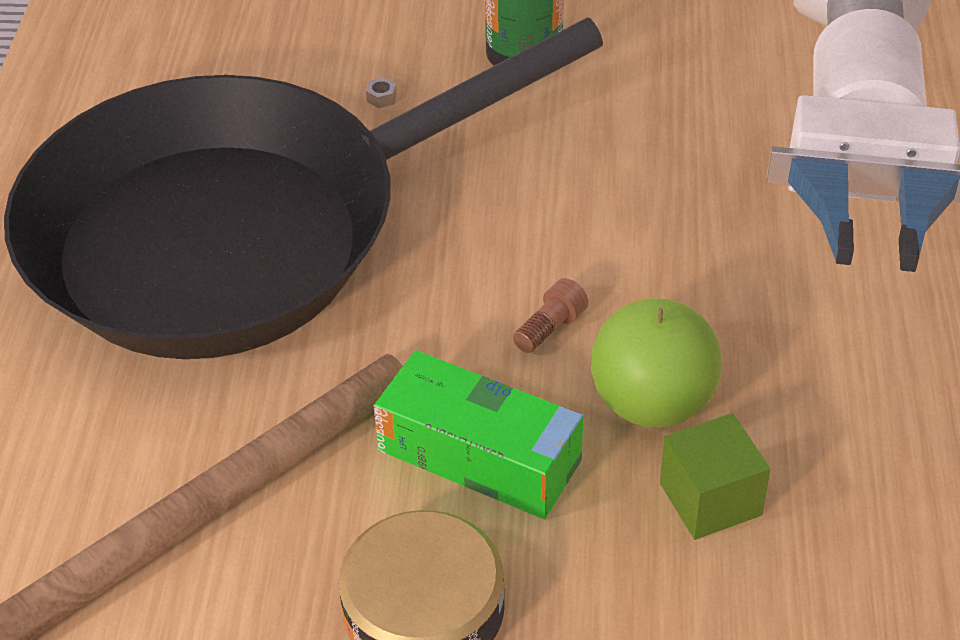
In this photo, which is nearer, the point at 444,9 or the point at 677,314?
the point at 677,314

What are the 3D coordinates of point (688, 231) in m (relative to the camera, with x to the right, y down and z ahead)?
(0.134, -0.057, 1.058)

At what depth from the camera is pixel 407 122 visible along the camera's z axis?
1.063 meters

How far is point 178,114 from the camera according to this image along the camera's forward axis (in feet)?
3.637

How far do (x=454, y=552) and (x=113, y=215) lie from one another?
370 mm

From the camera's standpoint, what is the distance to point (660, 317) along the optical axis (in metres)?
0.908

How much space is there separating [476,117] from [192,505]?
1.246ft

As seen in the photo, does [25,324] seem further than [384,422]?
Yes

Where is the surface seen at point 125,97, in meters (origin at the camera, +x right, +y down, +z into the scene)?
(-0.236, -0.148, 1.094)

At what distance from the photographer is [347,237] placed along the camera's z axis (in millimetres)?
1056

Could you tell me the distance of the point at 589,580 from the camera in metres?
0.879

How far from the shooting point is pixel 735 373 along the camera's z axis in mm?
976

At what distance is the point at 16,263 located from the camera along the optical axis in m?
0.988

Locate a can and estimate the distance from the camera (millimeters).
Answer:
(422, 580), 839 millimeters

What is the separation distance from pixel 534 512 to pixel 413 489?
2.77 inches

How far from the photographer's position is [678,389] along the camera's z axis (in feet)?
2.966

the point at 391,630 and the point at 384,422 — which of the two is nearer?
the point at 391,630

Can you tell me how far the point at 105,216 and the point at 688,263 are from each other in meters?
0.379

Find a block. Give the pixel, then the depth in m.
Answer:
(714, 475), 0.872 m
